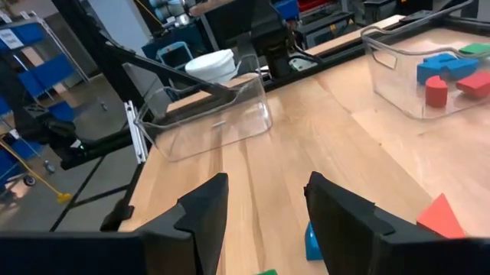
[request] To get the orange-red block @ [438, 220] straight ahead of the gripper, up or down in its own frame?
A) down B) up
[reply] A
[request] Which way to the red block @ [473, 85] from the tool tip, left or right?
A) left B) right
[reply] B
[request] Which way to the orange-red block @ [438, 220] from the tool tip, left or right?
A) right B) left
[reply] A
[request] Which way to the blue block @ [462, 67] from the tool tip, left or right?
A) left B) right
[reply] B
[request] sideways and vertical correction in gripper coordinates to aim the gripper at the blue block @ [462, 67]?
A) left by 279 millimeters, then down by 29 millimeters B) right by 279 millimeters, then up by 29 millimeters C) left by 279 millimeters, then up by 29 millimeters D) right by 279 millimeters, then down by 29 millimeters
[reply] B
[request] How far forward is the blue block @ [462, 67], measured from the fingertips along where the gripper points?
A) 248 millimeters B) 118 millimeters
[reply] A
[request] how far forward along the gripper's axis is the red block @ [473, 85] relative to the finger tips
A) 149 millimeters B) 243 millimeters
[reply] B
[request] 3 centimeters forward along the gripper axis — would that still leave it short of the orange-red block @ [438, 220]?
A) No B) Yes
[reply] B
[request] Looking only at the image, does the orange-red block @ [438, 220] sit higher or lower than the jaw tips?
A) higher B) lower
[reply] B
